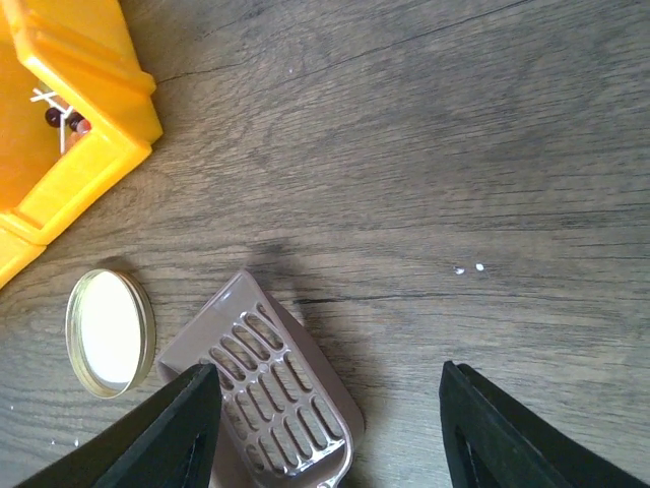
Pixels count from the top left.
Q: Can you confirm whether the gripper is to the right of the lid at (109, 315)?
(A) No
(B) Yes
A: B
Q: As seen in the frame, on which horizontal side of the fingertips is the orange bin at (71, 45)?
(A) right
(B) left
A: B
Q: On screen, is the orange bin at (71, 45) positioned down or up compared with the lid?
(A) up
(B) down
A: A
